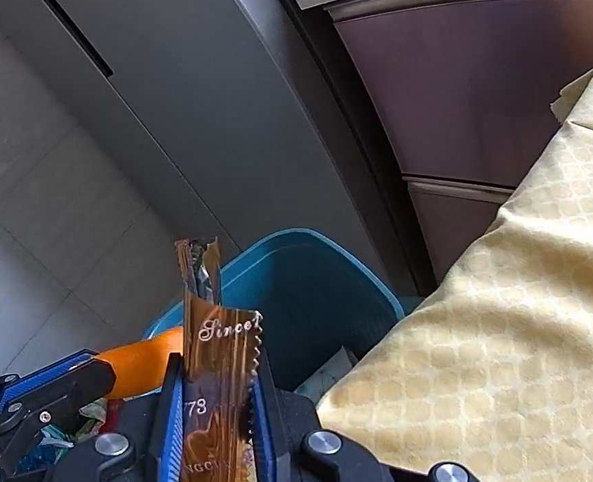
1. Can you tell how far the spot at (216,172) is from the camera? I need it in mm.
914mm
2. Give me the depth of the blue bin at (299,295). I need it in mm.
389mm
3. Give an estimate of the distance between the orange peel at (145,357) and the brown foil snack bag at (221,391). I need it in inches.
4.2in
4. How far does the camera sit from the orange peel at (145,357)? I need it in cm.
18.8cm
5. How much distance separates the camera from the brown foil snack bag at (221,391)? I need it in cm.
9.8cm
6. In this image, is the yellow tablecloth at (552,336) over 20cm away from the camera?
no
